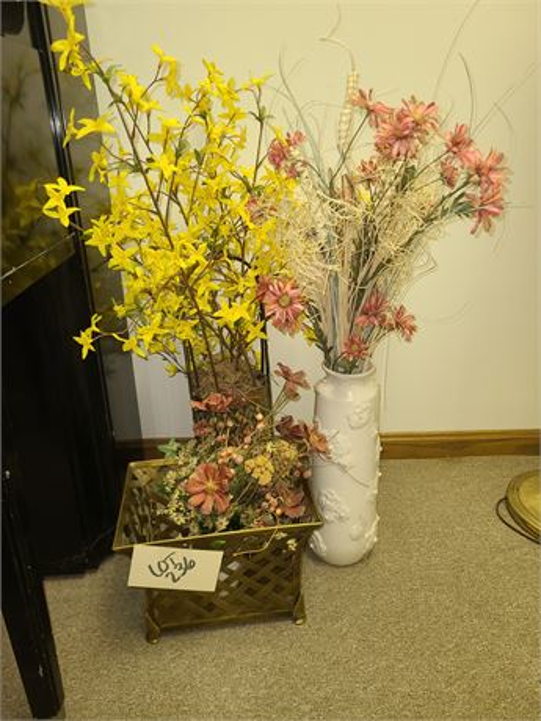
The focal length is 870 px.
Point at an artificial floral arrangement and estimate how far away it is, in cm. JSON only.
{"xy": [372, 218], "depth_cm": 116.5}
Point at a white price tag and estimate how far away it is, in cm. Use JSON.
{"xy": [174, 568], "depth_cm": 121.0}
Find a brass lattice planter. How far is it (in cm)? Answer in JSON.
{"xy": [240, 571], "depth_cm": 126.3}
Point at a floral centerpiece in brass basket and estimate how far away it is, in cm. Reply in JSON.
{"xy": [229, 510], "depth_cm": 125.3}
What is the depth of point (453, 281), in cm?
161.7
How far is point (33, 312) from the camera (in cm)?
126.2
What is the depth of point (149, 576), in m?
1.210
